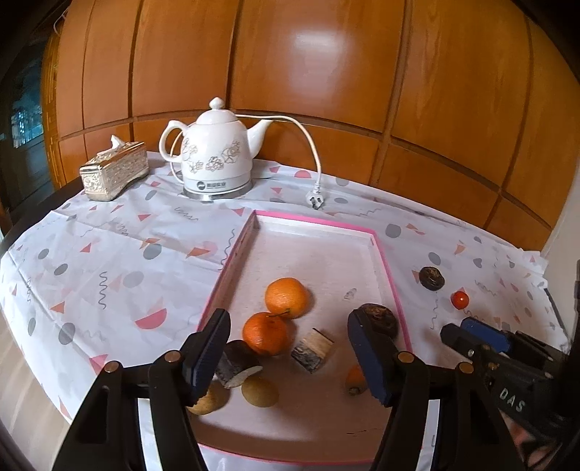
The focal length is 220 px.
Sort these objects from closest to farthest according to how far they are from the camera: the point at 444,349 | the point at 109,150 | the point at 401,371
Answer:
the point at 401,371, the point at 444,349, the point at 109,150

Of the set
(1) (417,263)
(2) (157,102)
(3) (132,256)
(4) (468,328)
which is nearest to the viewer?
(4) (468,328)

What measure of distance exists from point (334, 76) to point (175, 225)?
0.434 m

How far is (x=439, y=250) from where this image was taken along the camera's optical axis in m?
0.367

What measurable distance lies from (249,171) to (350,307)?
1.103ft

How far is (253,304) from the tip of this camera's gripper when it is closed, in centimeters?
10.4

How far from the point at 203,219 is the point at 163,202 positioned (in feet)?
0.389

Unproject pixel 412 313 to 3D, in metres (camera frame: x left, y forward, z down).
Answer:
(-0.156, 0.242, 0.077)

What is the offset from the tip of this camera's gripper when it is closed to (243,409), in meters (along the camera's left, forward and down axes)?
(0.035, 0.011, 0.089)

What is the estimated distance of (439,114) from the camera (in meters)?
0.342

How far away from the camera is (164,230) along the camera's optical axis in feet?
1.011

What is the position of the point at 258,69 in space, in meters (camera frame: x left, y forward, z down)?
(0.067, 0.380, -0.418)

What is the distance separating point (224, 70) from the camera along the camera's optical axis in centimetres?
38.8

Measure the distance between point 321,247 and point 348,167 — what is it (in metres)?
0.273

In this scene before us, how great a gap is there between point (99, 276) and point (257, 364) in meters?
0.251

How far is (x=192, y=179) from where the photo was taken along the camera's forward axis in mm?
380

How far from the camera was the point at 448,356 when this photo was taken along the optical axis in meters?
0.193

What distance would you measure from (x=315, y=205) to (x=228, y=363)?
33.6 cm

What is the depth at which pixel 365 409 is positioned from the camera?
0.147 m

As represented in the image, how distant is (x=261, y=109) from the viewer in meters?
0.442

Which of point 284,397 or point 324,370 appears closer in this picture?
point 284,397

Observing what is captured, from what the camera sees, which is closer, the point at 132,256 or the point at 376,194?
the point at 132,256

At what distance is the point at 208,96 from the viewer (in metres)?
0.436

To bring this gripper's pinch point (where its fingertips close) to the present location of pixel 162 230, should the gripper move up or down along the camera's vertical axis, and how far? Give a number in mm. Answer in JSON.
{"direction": "up", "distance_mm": 68}

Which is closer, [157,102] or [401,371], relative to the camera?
[401,371]

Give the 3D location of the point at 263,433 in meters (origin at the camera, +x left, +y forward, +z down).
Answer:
(0.018, 0.128, 0.137)

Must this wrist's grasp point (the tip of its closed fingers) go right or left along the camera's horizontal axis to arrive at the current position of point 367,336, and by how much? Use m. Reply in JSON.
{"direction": "right", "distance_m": 0.033}
